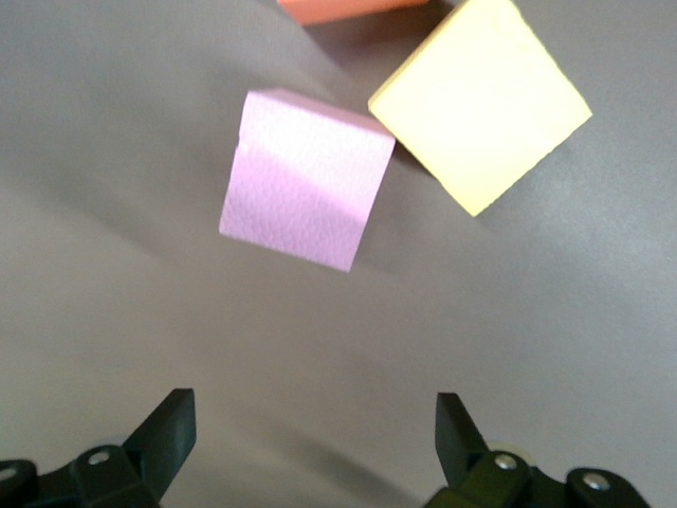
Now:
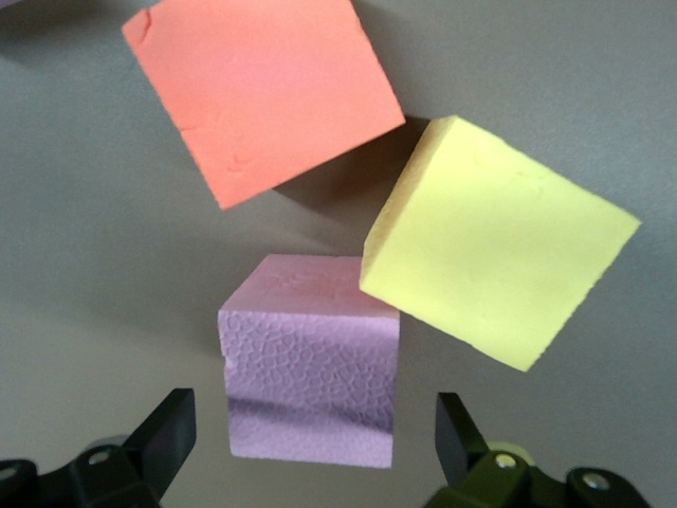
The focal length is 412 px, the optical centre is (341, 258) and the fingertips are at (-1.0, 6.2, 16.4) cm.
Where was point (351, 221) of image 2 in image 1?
[363, 80]
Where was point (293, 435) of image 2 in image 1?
[276, 223]
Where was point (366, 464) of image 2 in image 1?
[330, 263]
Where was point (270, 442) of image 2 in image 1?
[254, 226]
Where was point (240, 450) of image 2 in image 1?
[226, 229]
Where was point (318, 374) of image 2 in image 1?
[316, 173]
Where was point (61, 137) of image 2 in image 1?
out of view
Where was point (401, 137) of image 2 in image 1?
[425, 19]
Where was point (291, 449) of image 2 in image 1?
[270, 236]
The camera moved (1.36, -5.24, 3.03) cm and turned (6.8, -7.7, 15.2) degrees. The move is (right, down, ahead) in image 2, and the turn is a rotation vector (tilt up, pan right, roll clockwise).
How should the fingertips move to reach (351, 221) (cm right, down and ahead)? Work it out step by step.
In image 1: (363, 80)
Lens distortion: small
With the camera's turn undone = (363, 80) rotated by (-6.8, 7.7, -15.2) degrees = (377, 127)
Disparity in y = 127 - 221 = -94 px
Pixels from centre = 127 - 258 = -131 px
Depth = (focal length · move down - pixels from centre · move ahead) / disparity = (412 · (-5.24) - (-131) · 3.03) / (-94) = (-2158.88 - (-396.93)) / (-94) = -1761.95 / (-94) = 18.7 cm
Right of the camera = (x - centre x) · depth / focal length = (351 - 341) · 18.7 / 412 = 0.5 cm
Down from the camera = (y - centre y) · depth / focal length = (221 - 258) · 18.7 / 412 = -1.7 cm
From the fingertips = (right, down, depth) - fingertips = (0.5, -1.7, 18.7) - (-1.0, 6.2, 16.4) = (1.5, -7.9, 2.3) cm
Between the fingers? no
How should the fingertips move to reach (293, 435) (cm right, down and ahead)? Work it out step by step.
In image 1: (276, 223)
Lens distortion: small
With the camera's turn undone = (276, 223) rotated by (-6.8, 7.7, -15.2) degrees = (331, 282)
Disparity in y = 282 - 435 = -153 px
Pixels from centre = 282 - 258 = 24 px
Depth = (focal length · move down - pixels from centre · move ahead) / disparity = (412 · (-5.24) - 24 · 3.03) / (-153) = (-2158.88 - 72.72) / (-153) = -2231.6 / (-153) = 14.6 cm
Right of the camera = (x - centre x) · depth / focal length = (293 - 341) · 14.6 / 412 = -1.7 cm
Down from the camera = (y - centre y) · depth / focal length = (435 - 258) · 14.6 / 412 = 6.3 cm
From the fingertips = (right, down, depth) - fingertips = (-1.7, 6.3, 14.6) - (-1.0, 6.2, 16.4) = (-0.7, 0.1, -1.8) cm
Between the fingers? yes
